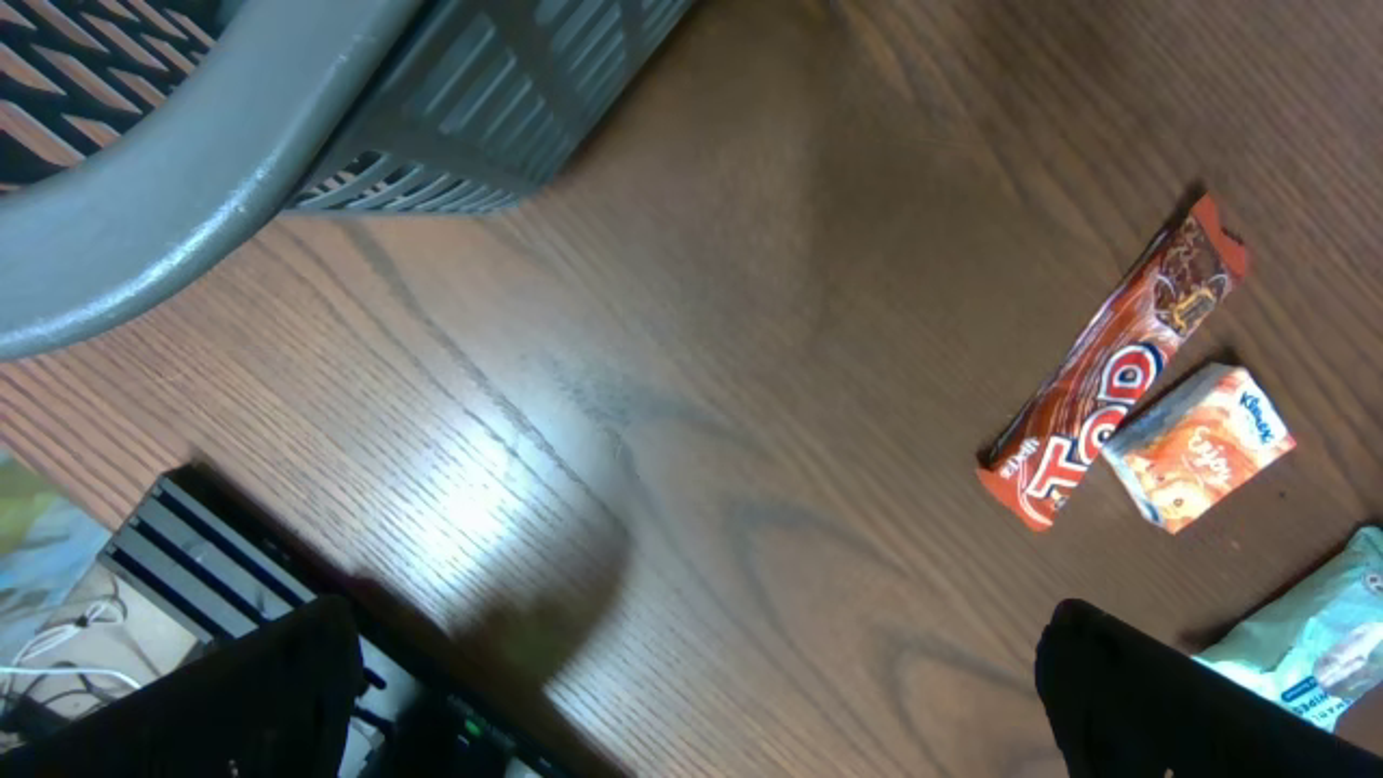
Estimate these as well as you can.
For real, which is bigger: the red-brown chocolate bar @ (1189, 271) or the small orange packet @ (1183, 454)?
The red-brown chocolate bar

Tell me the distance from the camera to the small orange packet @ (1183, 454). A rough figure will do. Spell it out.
Thirty-three centimetres

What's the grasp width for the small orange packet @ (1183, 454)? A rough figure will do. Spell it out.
Five centimetres

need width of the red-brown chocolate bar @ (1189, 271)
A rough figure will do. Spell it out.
Four centimetres

